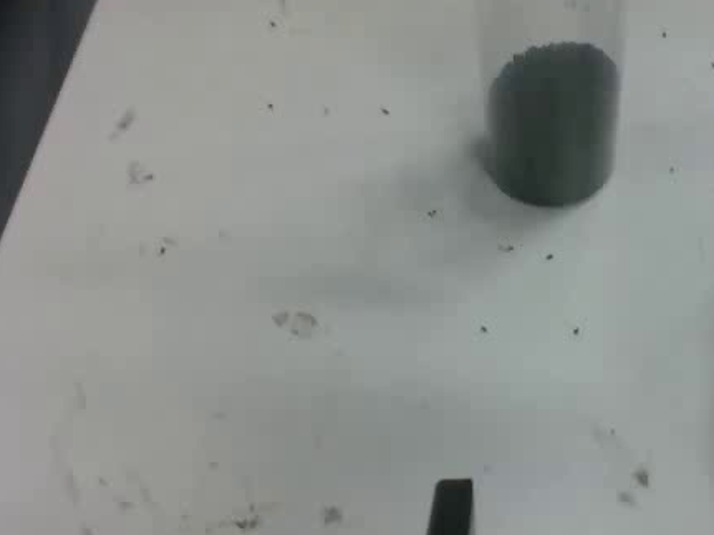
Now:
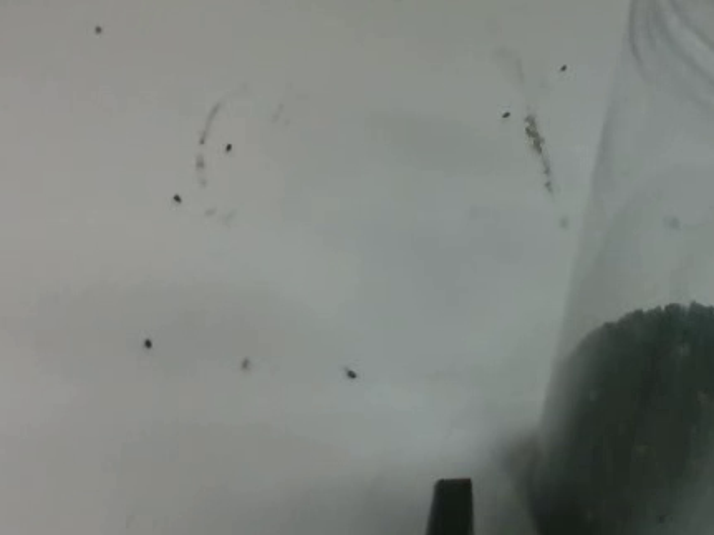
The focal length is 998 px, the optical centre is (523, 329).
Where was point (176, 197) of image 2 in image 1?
[272, 23]
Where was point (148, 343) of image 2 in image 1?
[271, 106]
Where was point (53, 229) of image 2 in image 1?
[206, 50]
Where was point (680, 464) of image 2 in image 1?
[541, 106]
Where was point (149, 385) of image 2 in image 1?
[276, 128]
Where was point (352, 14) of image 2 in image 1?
out of view
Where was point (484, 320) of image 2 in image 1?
[461, 75]
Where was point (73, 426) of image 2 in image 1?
[240, 152]
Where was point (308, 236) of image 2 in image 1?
[352, 38]
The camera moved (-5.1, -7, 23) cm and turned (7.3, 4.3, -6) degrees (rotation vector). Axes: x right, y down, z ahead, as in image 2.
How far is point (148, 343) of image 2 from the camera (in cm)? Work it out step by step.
Match in image 1: (271, 106)
Lens distortion: small
Without the rotation = (271, 106) rotated by (-7.3, -4.3, 6) degrees = (214, 204)
Parallax in y = 204 - 343 = -139 px
Pixels from centre = 204 - 329 = -125 px
Depth = (focal length * move down - pixels from centre * move ahead) / parallax = (998 * (-7) - (-125) * 23) / (-139) = (-6986 - (-2875)) / (-139) = -4111 / (-139) = 29.6 cm
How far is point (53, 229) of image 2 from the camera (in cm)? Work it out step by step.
Match in image 1: (206, 50)
Lens distortion: small
Without the rotation = (206, 50) rotated by (-7.3, -4.3, 6) degrees = (157, 143)
Parallax in x = 157 - 53 = 104 px
Pixels from centre = 157 - 523 = -366 px
Depth = (focal length * move right - pixels from centre * move ahead) / parallax = (998 * (-5.1) - (-366) * 23) / 104 = (-5089.8 - (-8418)) / 104 = 3328.2 / 104 = 32.0 cm
